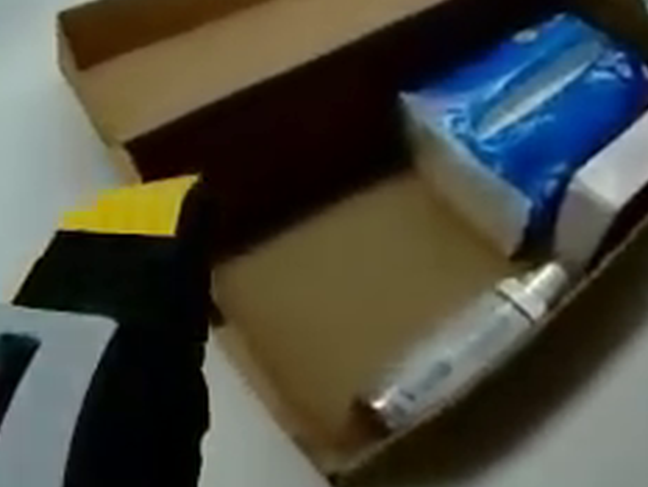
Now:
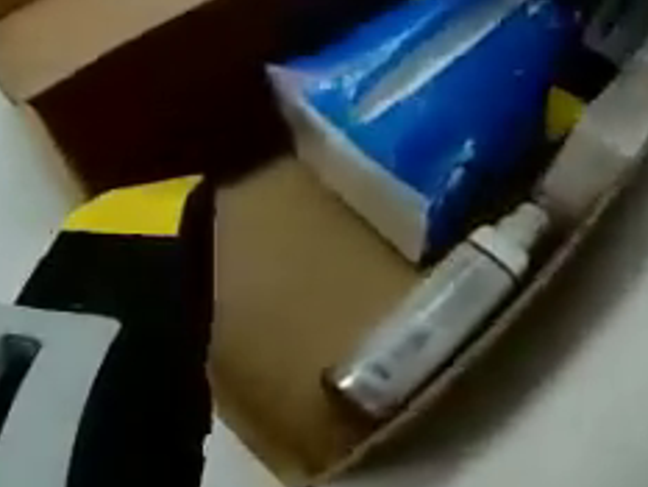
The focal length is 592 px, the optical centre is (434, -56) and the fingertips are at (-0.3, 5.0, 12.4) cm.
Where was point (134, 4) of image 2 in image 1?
[216, 65]
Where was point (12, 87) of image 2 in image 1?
[108, 131]
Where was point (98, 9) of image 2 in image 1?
[178, 67]
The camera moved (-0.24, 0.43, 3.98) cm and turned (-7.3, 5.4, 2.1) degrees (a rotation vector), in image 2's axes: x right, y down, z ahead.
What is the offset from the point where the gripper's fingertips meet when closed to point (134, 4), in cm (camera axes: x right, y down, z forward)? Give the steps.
Match in image 1: (216, 65)
Lens distortion: too large to triangulate
Estimated depth ≈ 27.0 cm
Right of the camera ≈ -15.1 cm
Down from the camera ≈ 3.0 cm
From the fingertips = (right, down, depth) − fingertips = (-15.1, 3.0, 27.0) − (-0.3, 5.0, 12.4) = (-14.8, -2.0, 14.6) cm
Between the fingers? no
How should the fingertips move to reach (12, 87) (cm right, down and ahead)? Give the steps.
Match in image 1: (108, 131)
Lens distortion: too large to triangulate
Estimated depth ≈ 16.7 cm
Right of the camera ≈ -15.0 cm
Down from the camera ≈ 5.1 cm
From the fingertips = (right, down, depth) − fingertips = (-15.0, 5.1, 16.7) − (-0.3, 5.0, 12.4) = (-14.7, 0.1, 4.3) cm
Between the fingers? no
